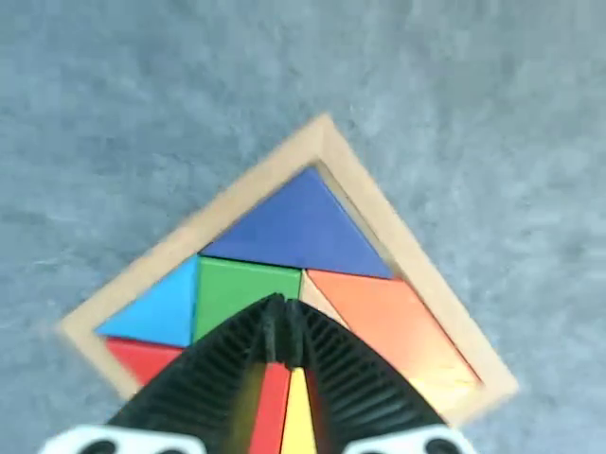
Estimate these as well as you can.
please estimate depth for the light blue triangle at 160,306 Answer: Roughly 15.3 centimeters.
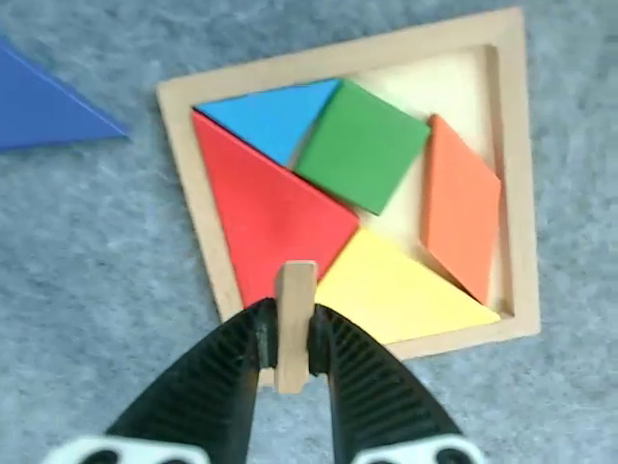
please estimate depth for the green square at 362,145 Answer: Roughly 14.8 centimeters.
